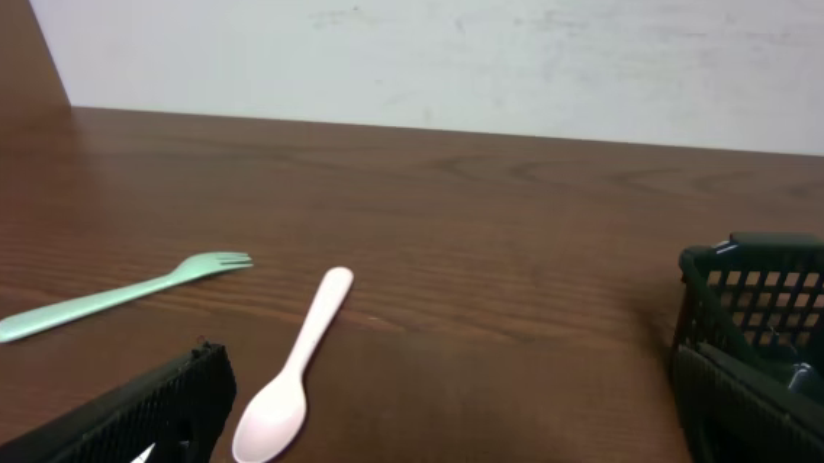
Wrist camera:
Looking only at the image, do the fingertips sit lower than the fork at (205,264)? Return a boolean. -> true
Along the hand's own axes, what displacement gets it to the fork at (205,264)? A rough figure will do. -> left: 19 centimeters, down: 13 centimeters, forward: 23 centimeters
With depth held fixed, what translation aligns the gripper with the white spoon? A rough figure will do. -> left: 9 centimeters, down: 15 centimeters
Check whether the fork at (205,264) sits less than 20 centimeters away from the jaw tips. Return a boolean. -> false
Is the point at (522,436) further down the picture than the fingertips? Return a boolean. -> true
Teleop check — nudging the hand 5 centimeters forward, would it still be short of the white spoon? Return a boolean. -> true
